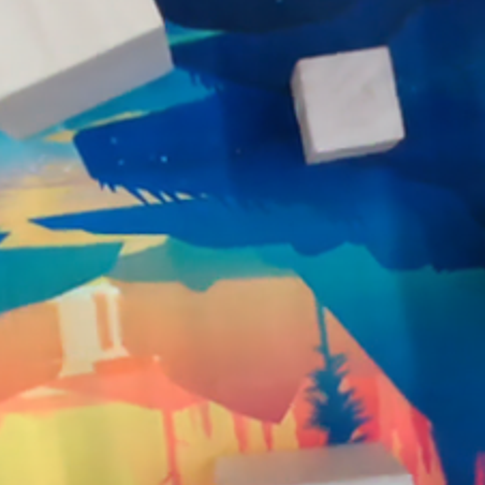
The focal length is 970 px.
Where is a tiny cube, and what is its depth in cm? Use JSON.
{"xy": [346, 104], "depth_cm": 30.3}
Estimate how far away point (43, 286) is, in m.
0.332
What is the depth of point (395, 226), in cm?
33.6
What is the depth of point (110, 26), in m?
0.269
